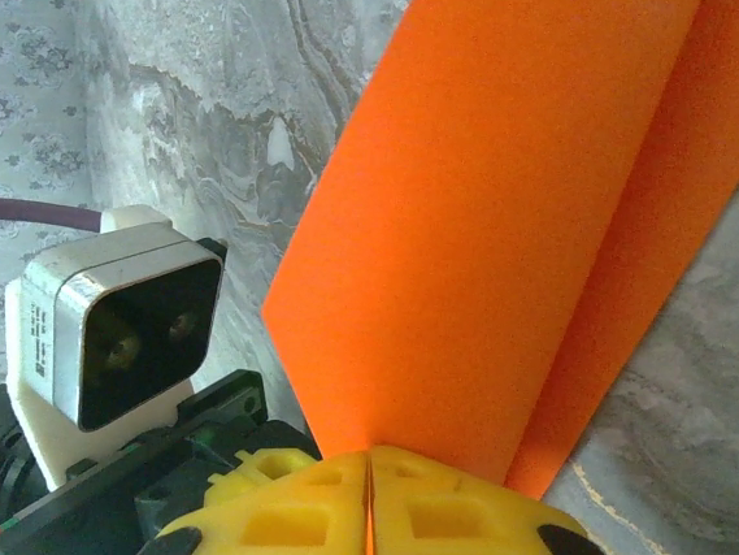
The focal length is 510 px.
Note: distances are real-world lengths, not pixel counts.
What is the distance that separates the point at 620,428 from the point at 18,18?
69.7cm

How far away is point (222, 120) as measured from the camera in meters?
0.224

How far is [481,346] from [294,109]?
0.116m

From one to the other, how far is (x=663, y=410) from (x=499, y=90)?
57 mm

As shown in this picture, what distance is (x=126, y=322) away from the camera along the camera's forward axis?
0.116 metres

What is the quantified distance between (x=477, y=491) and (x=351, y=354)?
0.099 ft

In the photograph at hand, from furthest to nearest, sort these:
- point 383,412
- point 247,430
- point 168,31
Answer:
point 168,31
point 247,430
point 383,412

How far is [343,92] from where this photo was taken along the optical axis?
0.143 metres

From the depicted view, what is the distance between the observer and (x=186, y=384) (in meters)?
0.176

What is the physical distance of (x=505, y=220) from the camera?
78 millimetres

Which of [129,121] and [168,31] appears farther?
[129,121]

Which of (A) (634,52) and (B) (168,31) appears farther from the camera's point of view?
(B) (168,31)

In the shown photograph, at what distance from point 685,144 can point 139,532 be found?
155 millimetres

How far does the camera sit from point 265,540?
72 millimetres

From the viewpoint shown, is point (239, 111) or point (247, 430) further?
point (239, 111)

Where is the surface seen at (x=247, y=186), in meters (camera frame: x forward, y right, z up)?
(0.210, -0.051, 0.038)

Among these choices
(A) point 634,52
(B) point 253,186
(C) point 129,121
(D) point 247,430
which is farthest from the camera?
(C) point 129,121

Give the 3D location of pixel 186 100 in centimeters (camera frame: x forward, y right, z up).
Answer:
(26.2, -9.5, 9.2)

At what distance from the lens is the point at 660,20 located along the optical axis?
67 millimetres

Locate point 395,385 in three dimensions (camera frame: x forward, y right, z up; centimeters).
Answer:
(8.7, 0.4, -1.9)

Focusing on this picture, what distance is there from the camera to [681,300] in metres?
0.077

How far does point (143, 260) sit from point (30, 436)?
61 mm

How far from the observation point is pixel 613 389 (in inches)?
3.47
